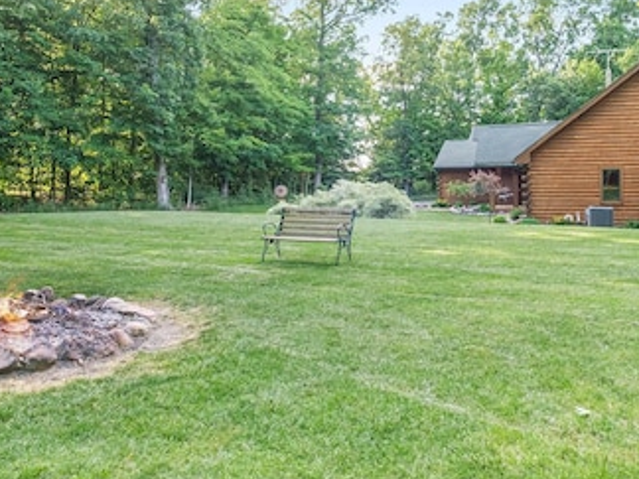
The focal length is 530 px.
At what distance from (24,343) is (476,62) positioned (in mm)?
47815

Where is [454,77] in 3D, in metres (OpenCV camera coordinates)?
(12.11, -14.48, 44.71)

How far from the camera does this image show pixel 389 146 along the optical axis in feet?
145

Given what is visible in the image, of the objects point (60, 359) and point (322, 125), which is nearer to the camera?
point (60, 359)

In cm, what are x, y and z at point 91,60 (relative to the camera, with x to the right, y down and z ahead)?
(-957, -777, 2296)

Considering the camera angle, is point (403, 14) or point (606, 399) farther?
point (403, 14)

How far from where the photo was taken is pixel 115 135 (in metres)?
25.5

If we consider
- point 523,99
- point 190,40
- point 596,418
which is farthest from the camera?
point 523,99

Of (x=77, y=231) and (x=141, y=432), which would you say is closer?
(x=141, y=432)

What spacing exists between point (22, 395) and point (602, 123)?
1977 cm

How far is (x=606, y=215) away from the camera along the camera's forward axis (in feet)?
57.8

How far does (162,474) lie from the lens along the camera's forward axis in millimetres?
3002

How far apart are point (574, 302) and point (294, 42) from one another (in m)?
31.9

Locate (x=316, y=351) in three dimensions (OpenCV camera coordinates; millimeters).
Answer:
(4, 939, 4721)

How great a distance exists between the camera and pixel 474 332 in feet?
16.7

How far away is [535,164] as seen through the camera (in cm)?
1980

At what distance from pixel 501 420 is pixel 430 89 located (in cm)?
4519

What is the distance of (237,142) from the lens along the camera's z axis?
91.2ft

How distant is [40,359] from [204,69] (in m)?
25.1

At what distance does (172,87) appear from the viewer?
81.2ft

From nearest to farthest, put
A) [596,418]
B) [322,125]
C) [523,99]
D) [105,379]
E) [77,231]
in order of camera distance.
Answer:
[596,418], [105,379], [77,231], [322,125], [523,99]

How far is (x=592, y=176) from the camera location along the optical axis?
735 inches

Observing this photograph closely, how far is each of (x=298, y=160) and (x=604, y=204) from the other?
19.6 m
